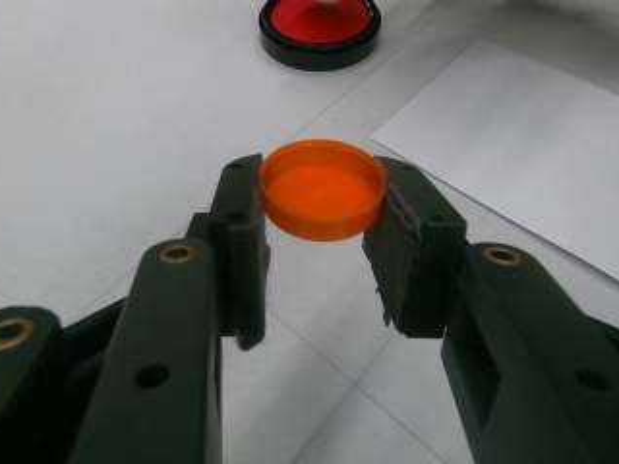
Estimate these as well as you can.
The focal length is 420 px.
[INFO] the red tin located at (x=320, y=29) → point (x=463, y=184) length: 11.7 cm.
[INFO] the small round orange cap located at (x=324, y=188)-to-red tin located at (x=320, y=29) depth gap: 12.4 cm.
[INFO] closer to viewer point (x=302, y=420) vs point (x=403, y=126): Point (x=302, y=420).
